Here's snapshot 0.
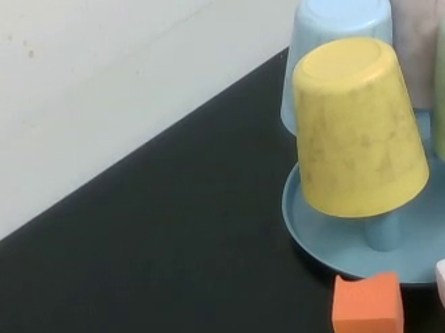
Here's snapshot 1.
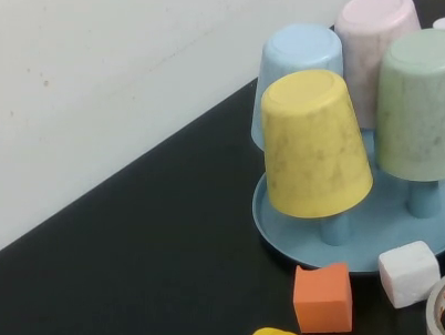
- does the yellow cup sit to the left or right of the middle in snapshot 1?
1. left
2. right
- 2. right
